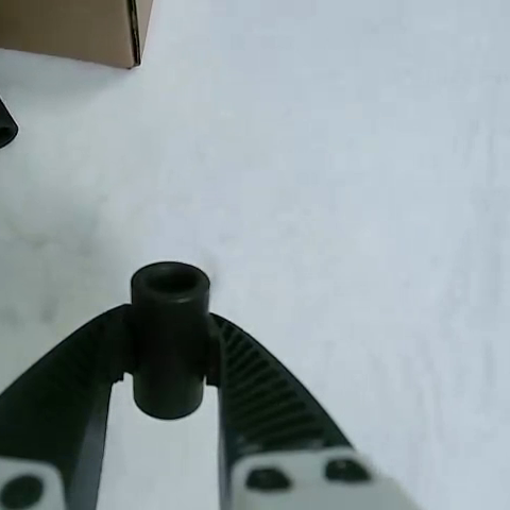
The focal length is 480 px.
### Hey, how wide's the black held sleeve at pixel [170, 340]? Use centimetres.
2.1 cm

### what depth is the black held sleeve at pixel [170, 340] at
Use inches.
4.8 in

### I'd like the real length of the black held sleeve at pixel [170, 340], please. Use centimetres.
4.4 cm

